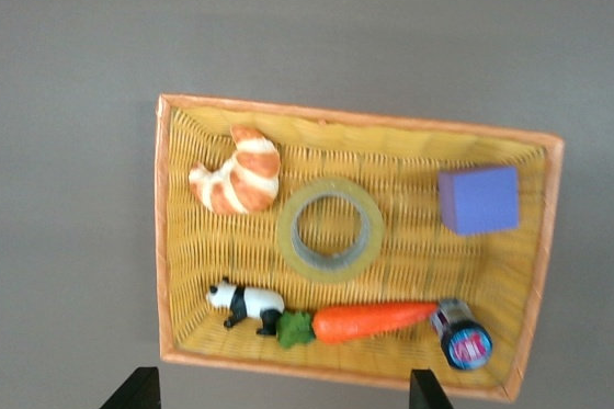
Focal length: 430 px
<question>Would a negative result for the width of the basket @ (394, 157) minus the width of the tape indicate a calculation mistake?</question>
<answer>yes</answer>
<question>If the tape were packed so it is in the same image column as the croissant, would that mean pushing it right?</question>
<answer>no</answer>
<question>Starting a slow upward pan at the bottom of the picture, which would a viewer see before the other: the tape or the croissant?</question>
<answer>the tape</answer>
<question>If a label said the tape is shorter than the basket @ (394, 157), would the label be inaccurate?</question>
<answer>no</answer>
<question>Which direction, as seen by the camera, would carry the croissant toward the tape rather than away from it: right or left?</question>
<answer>right</answer>
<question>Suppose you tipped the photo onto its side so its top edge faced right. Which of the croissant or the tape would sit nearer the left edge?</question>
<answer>the tape</answer>
